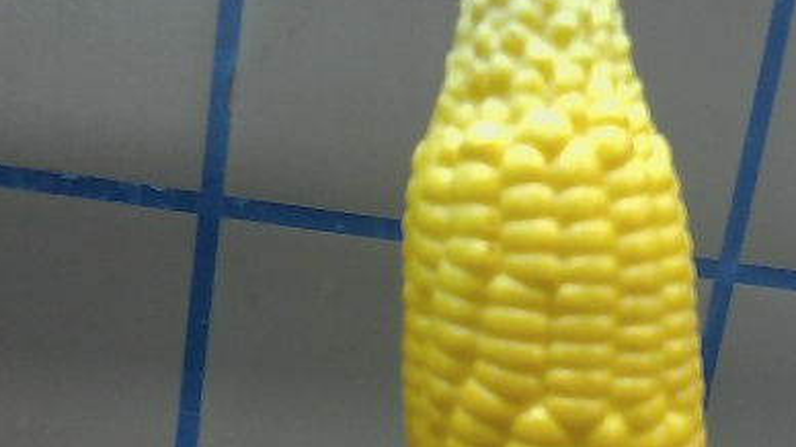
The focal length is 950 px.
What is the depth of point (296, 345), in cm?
43.5
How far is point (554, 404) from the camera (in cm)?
12.9
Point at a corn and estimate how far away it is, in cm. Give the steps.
Pixel: (550, 329)
Edge pixels: (405, 323), (694, 314)
Apparent span = √((694 - 405)² + (323 - 314)²) = 289 px
Physical span ≈ 4.1 cm
Distance from the camera = focal length · physical span / apparent span = 950 · 4.1 / 289 = 13.5 cm
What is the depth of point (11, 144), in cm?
40.5
